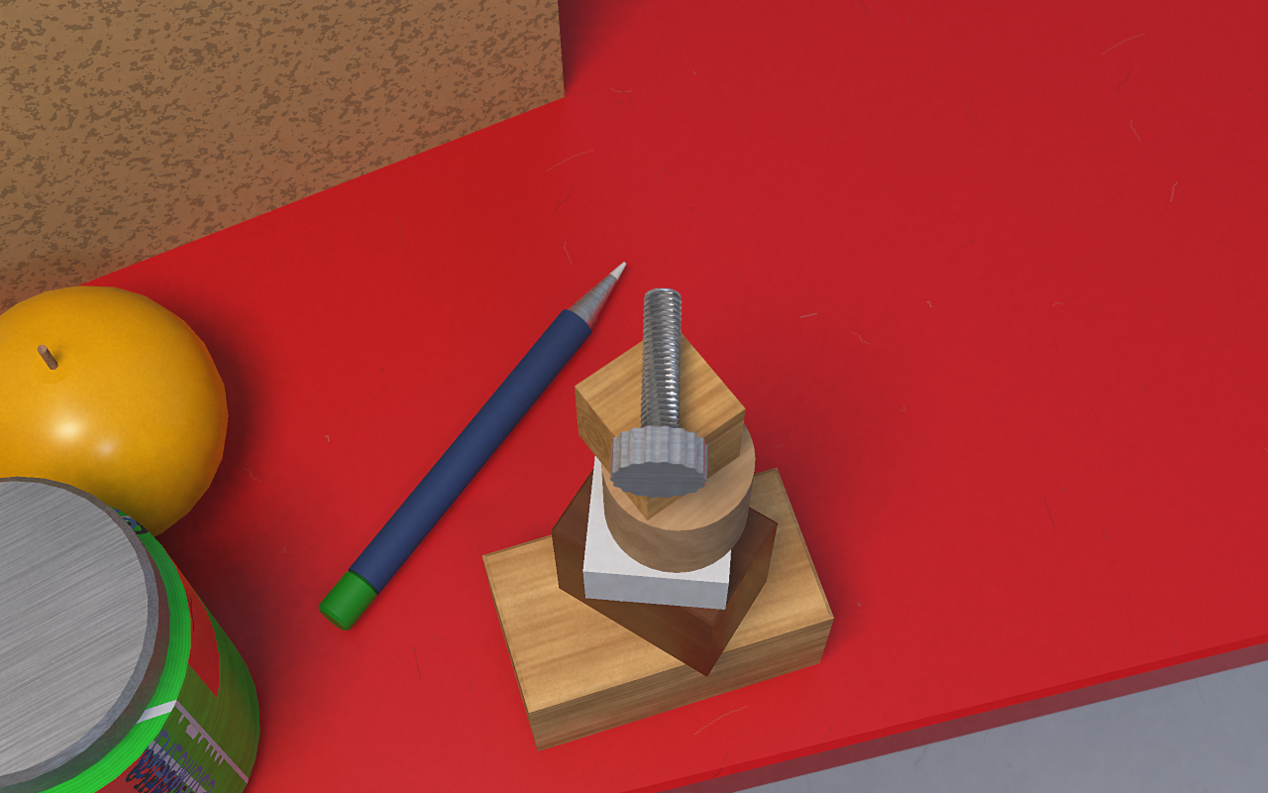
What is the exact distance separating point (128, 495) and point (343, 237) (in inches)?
5.04

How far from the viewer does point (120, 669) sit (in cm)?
40.1

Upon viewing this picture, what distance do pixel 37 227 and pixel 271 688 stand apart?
15.5 cm

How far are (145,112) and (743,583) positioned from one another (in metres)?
0.222

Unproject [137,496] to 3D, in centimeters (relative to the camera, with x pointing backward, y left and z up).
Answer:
(-48.4, 13.5, -2.7)

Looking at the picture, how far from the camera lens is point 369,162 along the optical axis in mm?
579

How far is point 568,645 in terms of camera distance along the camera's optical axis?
0.470 metres

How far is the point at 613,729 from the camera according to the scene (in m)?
0.507

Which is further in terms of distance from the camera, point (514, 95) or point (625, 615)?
point (514, 95)

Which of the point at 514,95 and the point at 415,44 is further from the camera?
the point at 514,95

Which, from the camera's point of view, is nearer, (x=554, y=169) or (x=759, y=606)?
(x=759, y=606)

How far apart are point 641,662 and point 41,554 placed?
154mm

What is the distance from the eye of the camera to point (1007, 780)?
1.440 m

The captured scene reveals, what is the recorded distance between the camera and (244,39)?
1.643ft

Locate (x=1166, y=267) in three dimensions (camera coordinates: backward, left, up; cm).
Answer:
(-56.8, -17.0, 4.1)

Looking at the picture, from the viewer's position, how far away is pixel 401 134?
57.4 centimetres

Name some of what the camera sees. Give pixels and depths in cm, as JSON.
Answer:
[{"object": "bolt", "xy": [659, 437], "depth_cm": 34.5}]

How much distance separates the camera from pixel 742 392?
55.1cm
